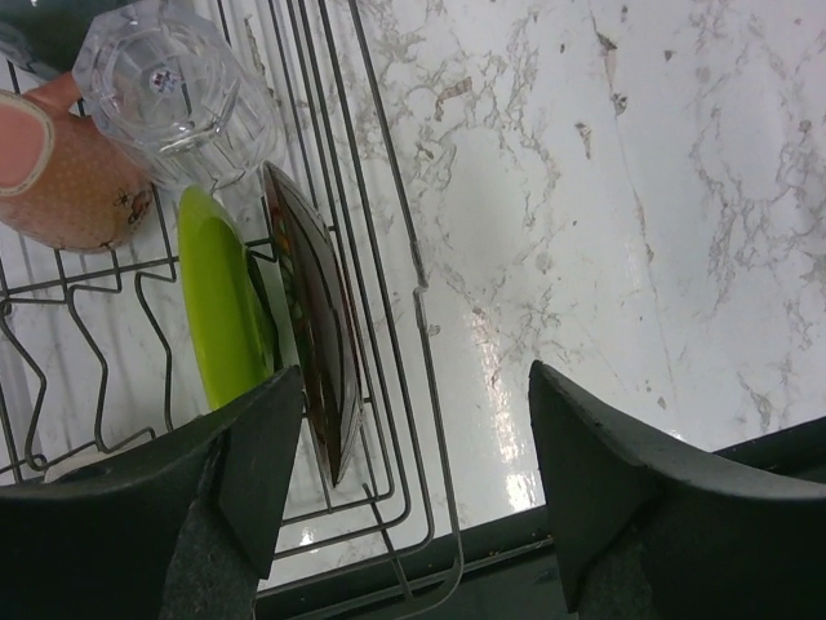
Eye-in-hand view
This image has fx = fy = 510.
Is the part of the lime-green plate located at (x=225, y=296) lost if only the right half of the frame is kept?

yes

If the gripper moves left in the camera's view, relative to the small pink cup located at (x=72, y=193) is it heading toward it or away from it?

toward it

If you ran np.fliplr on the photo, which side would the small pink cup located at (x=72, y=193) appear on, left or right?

right

